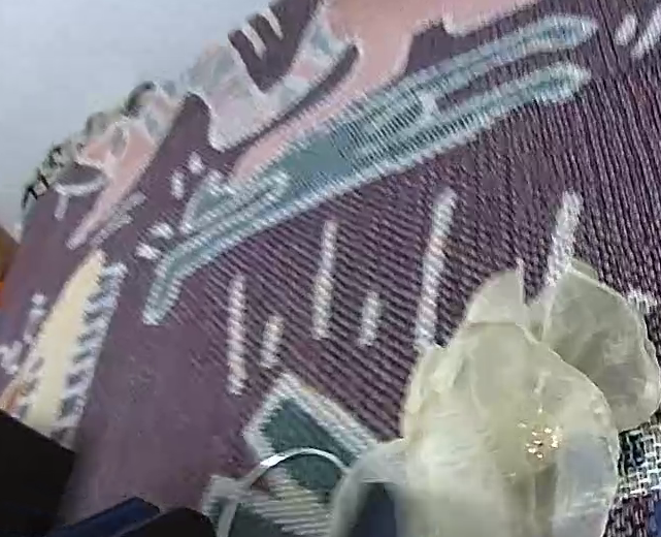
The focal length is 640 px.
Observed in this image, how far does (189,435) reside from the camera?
0.226 metres

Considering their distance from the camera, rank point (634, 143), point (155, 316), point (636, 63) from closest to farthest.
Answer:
point (634, 143), point (636, 63), point (155, 316)

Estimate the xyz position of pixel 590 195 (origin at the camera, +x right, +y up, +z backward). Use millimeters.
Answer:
(75, 22, -174)

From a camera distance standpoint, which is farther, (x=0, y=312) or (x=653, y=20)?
(x=0, y=312)

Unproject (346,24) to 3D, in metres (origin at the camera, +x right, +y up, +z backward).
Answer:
(0.003, 0.142, -0.354)

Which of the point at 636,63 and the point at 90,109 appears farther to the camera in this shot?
the point at 90,109

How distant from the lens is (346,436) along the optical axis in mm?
177

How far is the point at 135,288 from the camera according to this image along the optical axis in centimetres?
33.2

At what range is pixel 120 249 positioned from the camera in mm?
385

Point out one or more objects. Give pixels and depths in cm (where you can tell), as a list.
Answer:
- cream organza pouch (526,433): 13.0 cm
- hoop (269,466)

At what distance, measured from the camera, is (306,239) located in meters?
0.252

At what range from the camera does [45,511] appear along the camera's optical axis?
0.850 ft

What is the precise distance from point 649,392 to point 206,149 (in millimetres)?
320

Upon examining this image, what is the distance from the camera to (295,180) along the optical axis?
11.33 inches

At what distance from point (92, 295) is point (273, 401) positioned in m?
0.211

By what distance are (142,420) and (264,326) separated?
0.232ft

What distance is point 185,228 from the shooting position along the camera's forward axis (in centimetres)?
33.5

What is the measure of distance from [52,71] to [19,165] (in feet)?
1.502
